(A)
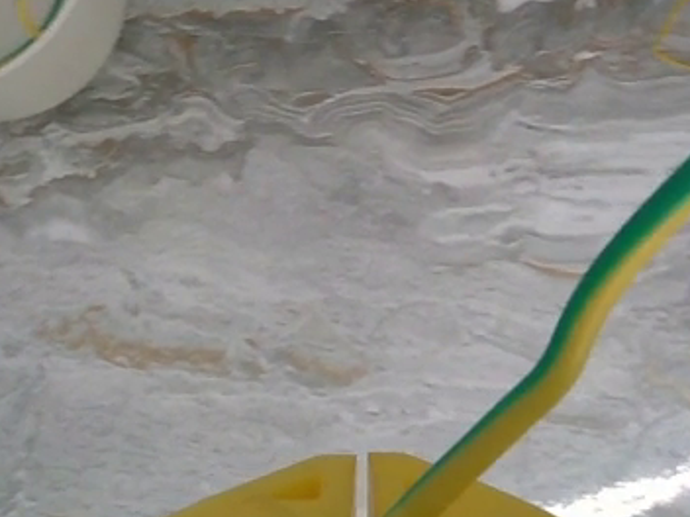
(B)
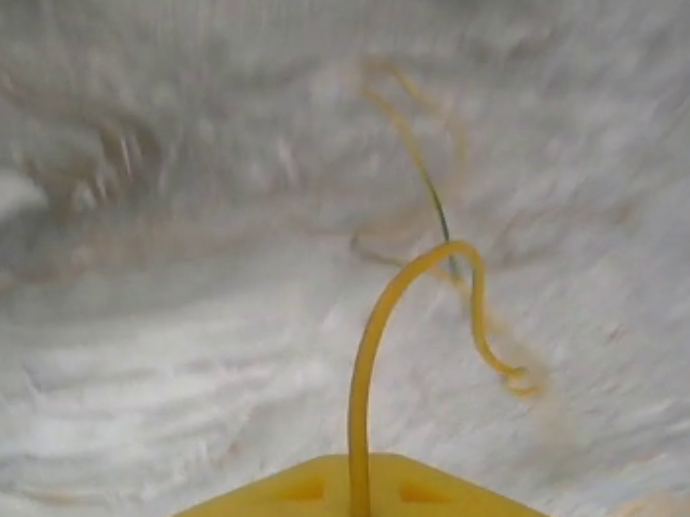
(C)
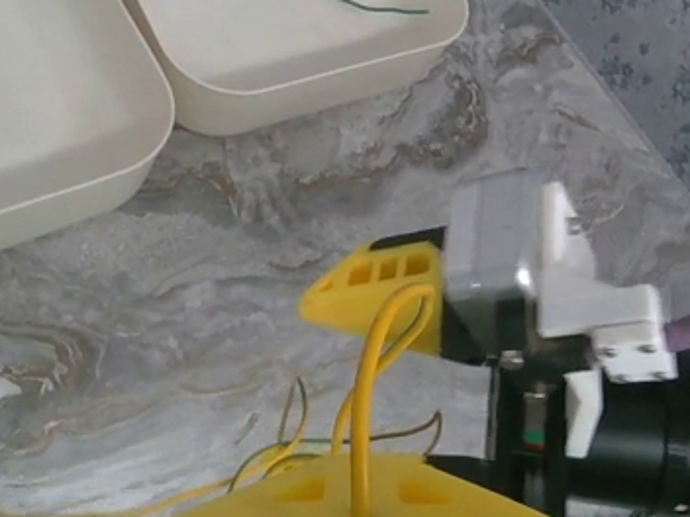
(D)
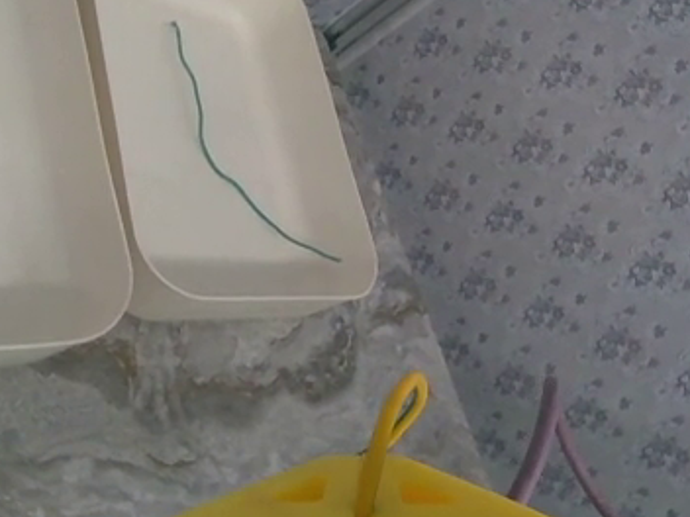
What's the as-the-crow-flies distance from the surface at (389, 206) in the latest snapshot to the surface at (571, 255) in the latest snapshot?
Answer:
24.7 cm
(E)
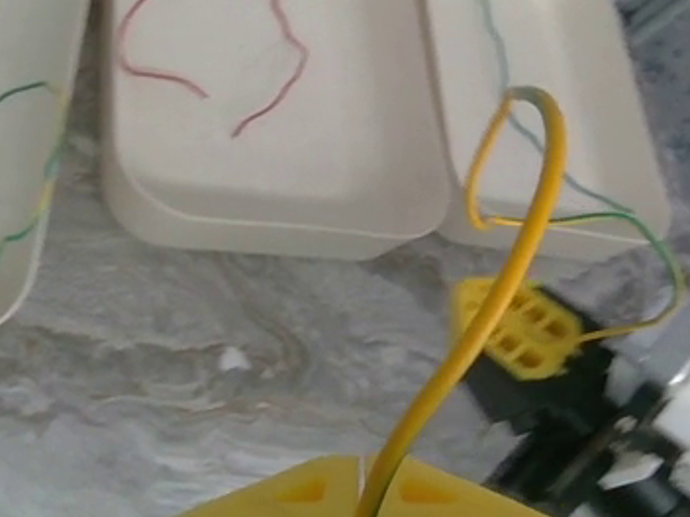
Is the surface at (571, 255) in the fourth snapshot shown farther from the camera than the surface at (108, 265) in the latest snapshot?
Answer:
yep
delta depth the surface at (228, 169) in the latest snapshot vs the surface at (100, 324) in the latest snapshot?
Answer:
8.2 cm
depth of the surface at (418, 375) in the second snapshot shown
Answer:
29.4 cm
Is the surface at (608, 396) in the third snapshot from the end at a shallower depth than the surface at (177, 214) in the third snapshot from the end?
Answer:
yep
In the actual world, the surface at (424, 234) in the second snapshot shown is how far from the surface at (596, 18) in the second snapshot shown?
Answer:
12.4 cm
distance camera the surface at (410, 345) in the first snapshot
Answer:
29.9 cm
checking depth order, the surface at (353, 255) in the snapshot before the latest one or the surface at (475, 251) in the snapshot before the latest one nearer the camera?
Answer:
the surface at (353, 255) in the snapshot before the latest one
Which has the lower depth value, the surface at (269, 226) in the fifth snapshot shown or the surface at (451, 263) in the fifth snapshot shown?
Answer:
the surface at (269, 226) in the fifth snapshot shown
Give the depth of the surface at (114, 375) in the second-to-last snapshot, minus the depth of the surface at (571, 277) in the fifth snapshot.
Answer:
-17.4 cm
